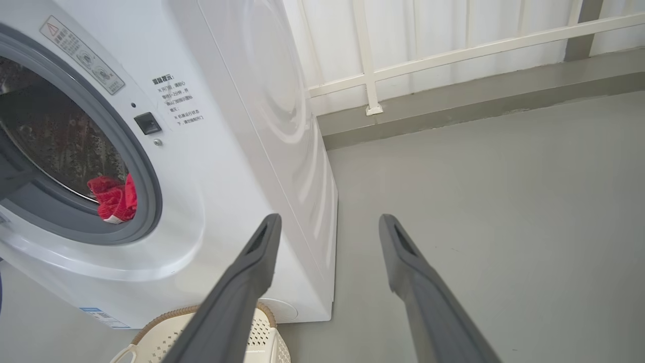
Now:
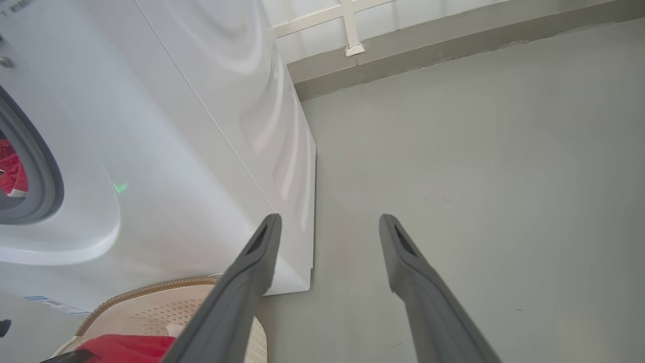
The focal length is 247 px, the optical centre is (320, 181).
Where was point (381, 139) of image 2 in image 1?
[396, 190]
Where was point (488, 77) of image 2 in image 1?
[492, 139]
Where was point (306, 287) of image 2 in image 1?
[328, 317]
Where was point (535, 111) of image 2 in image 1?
[534, 173]
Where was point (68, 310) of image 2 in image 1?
[113, 324]
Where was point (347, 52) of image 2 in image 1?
[368, 112]
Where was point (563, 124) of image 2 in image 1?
[558, 186]
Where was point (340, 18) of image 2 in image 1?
[363, 85]
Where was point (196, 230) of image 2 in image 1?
hidden
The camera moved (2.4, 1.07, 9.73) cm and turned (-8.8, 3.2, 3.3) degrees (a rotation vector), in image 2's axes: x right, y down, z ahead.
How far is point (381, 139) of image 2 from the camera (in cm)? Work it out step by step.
Same point in image 1: (396, 190)
Lens distortion: small
Without the rotation = (396, 190) rotated by (8.8, -3.2, -3.3) degrees = (381, 148)
Parallax in y = 148 − 139 = 9 px, too small to triangulate
Estimated depth ≈ 65.9 cm
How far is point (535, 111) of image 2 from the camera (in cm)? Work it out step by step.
Same point in image 1: (534, 173)
Lens distortion: too large to triangulate
Estimated depth ≈ 55.3 cm
